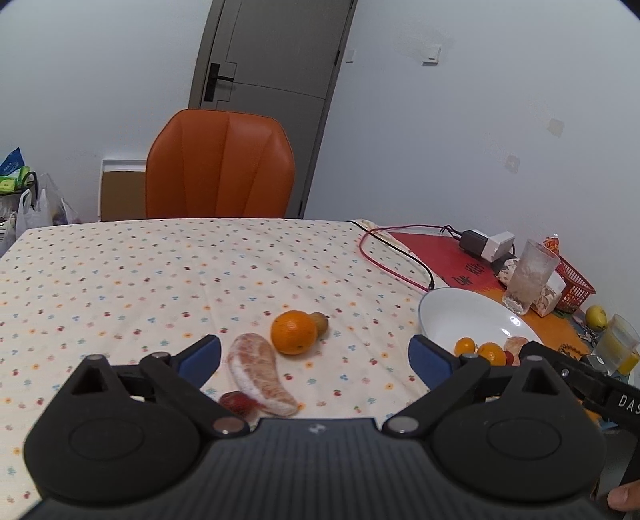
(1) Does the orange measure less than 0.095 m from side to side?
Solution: yes
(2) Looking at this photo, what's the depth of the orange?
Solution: About 0.262 m.
